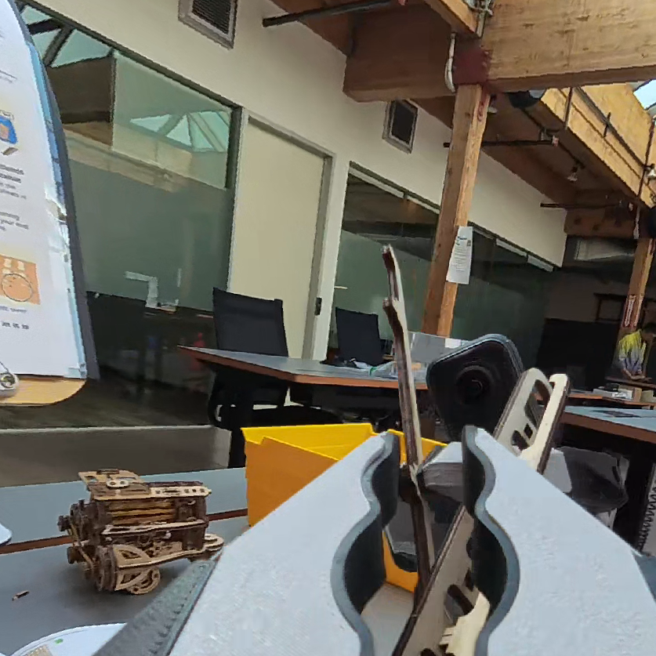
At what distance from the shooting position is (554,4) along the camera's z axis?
471.1cm

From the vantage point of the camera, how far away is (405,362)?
6.21 inches

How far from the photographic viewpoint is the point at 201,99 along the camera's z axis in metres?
5.229

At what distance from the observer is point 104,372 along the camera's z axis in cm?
505.5

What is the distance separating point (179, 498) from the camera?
19.62 inches
